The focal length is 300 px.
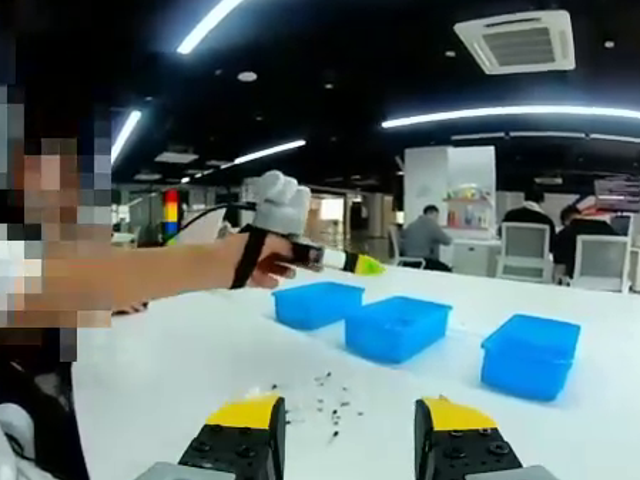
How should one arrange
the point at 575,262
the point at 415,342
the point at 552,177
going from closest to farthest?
the point at 415,342, the point at 575,262, the point at 552,177

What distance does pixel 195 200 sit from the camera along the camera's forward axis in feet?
17.457

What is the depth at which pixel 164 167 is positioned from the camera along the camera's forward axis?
16.642ft

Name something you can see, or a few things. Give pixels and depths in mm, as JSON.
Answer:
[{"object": "resistors", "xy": [334, 410], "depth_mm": 290}]

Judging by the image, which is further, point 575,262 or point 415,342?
point 575,262

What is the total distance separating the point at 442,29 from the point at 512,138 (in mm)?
3077

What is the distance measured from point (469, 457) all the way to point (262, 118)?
188.20 inches

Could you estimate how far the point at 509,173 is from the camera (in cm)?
461.5

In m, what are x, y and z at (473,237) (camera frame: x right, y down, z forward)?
(2.065, -0.060, 3.687)

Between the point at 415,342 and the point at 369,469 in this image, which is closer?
the point at 369,469

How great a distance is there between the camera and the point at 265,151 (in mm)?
4995

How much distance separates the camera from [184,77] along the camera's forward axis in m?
2.948

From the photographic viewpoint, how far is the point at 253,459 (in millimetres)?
63

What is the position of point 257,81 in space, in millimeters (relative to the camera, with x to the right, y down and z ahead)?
(-790, -1911, 3233)

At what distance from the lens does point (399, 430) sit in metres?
0.247

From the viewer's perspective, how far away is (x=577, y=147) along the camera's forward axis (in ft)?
11.685

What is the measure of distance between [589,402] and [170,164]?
6018 millimetres

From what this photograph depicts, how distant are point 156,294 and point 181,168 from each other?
219.81 inches
